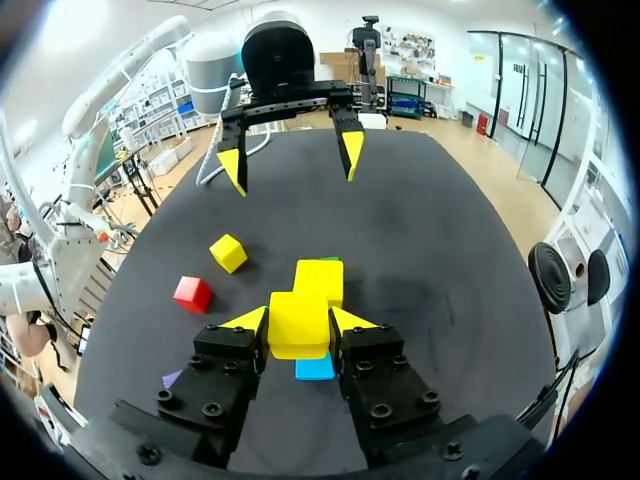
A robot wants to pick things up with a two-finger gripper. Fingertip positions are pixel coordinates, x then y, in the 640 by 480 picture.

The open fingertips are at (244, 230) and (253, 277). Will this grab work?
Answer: No

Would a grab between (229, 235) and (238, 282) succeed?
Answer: Yes

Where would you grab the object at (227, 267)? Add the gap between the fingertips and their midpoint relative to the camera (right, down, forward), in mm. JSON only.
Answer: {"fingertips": [[219, 273], [247, 248]], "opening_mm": 49, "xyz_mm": [-89, 34, 249]}

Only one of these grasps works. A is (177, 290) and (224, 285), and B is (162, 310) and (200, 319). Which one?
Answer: A

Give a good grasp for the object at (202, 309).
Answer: [[175, 308], [218, 302]]

